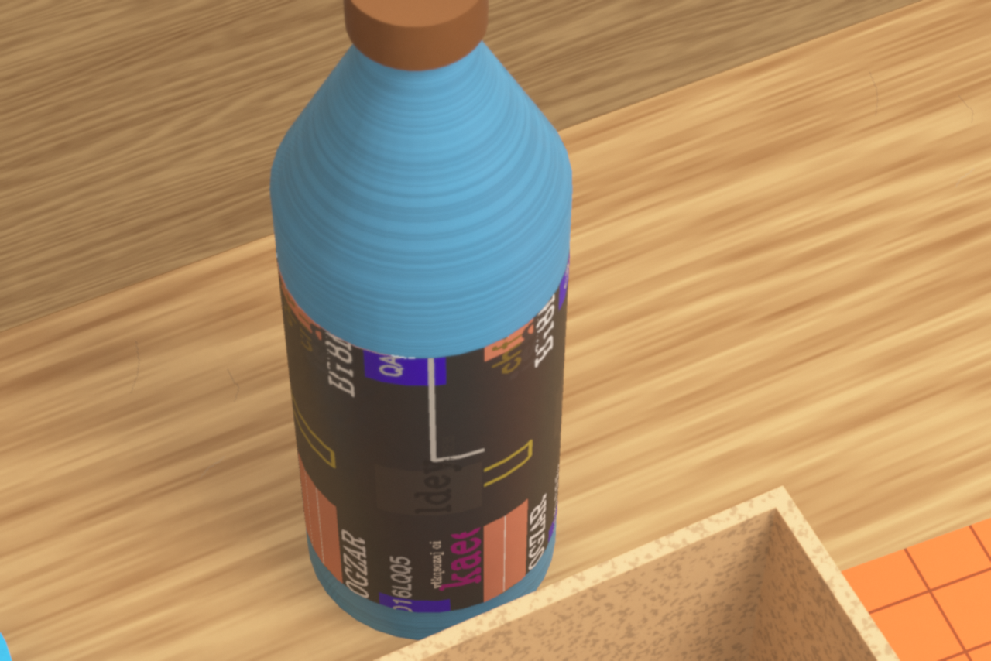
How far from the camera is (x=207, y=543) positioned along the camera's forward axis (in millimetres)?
666

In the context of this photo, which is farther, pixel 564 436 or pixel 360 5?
pixel 564 436

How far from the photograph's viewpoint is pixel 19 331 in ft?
2.324

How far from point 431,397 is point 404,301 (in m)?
0.037

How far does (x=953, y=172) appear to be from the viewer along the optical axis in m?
0.747

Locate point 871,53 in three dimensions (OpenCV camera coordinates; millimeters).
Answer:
(120, -88, 776)

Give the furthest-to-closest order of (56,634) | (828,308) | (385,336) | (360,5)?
1. (828,308)
2. (56,634)
3. (385,336)
4. (360,5)

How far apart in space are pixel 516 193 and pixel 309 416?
94 mm

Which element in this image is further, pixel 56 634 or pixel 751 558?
pixel 56 634

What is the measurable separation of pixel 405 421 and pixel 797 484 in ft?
0.512

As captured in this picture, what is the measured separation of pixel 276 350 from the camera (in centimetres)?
70.5

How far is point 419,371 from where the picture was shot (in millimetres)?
549

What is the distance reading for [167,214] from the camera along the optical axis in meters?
1.844

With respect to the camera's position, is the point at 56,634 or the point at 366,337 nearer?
the point at 366,337

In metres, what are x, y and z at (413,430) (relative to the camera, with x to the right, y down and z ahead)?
(-0.019, 0.023, 0.568)

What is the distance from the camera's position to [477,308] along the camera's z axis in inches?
21.03

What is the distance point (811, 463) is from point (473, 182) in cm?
20.1

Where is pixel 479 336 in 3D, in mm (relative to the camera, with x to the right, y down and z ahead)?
(-4, 1, 543)

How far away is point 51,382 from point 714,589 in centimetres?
23.6

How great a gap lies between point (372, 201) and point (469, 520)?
114 millimetres

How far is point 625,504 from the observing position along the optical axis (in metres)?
0.674

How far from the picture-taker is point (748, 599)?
1.838ft

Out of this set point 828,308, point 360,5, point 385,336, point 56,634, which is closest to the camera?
point 360,5
